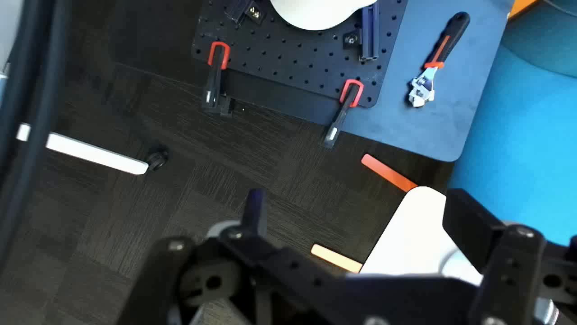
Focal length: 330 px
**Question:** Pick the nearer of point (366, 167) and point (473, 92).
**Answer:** point (473, 92)

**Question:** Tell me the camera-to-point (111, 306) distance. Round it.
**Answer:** 5 feet

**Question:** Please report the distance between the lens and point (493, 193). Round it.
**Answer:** 3 feet

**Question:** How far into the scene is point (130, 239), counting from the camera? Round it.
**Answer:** 5 feet

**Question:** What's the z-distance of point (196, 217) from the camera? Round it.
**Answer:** 4 feet

